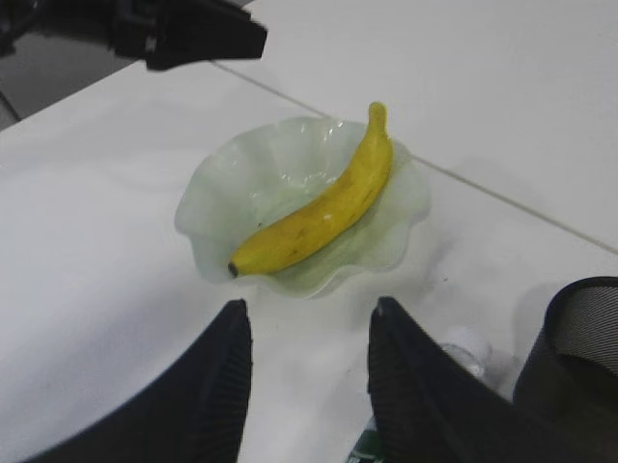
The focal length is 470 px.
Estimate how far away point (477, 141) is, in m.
0.522
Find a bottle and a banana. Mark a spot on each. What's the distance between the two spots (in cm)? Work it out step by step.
Bottle: at (464, 344), depth ≈ 31.9 cm
Banana: at (301, 233), depth ≈ 41.3 cm
Gap in the image plane ≈ 13.1 cm
Depth gap = 41.3 - 31.9 = 9.4 cm
Distance = √(gap in the image plane² + depth gap²) = √(13.1² + 9.4²) = 16.1 cm
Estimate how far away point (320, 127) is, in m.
0.492
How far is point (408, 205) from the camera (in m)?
0.423
